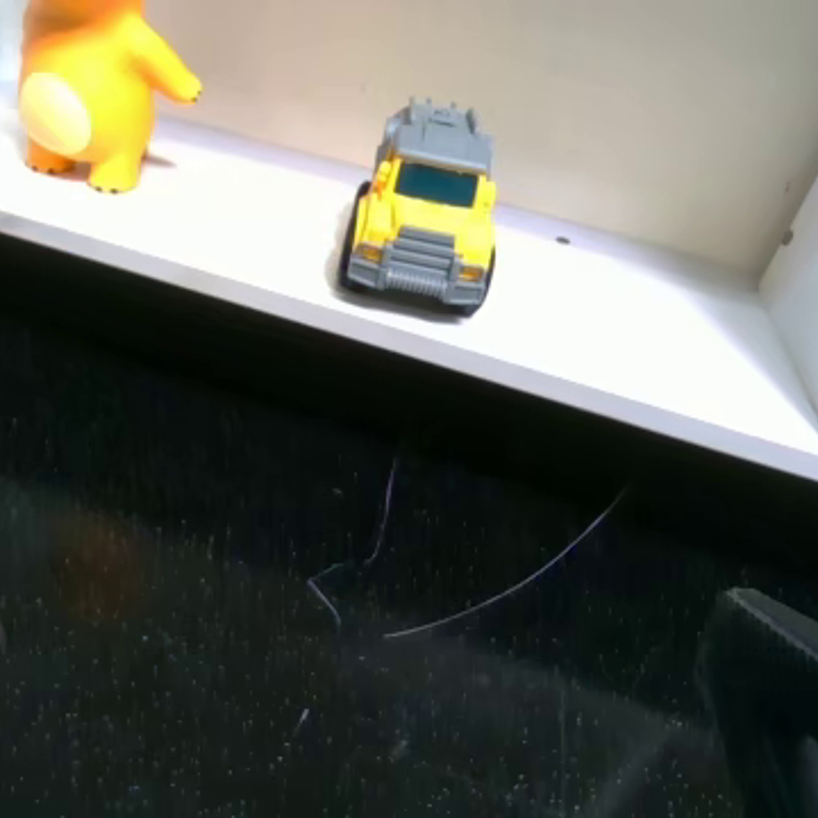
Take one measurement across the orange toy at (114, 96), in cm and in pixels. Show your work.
Physical size ≈ 8.5 cm
Opposite edges: (21, 96), (198, 96)
Size in the image = 198 - 21 = 177 px
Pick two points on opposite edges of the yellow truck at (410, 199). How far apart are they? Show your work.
Physical size ≈ 5.7 cm
Opposite edges: (360, 189), (491, 217)
Size in the image = √((491 - 360)² + (217 - 189)²) = 134 px
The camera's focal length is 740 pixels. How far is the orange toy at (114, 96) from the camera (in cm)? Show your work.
Distance = focal length · physical size / size in the image = 740 · 8.5 / 177 = 35.5 cm
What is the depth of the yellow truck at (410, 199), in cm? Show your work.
Distance = focal length · physical size / size in the image = 740 · 5.7 / 134 = 31.5 cm
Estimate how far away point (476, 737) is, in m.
0.257
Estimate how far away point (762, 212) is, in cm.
41.3
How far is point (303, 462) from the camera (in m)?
0.368
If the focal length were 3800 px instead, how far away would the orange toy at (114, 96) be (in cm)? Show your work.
Distance = focal length · physical size / size in the image = 3800 · 8.5 / 177 = 182.5 cm
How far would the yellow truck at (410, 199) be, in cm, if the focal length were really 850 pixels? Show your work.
Distance = focal length · physical size / size in the image = 850 · 5.7 / 134 = 36.2 cm
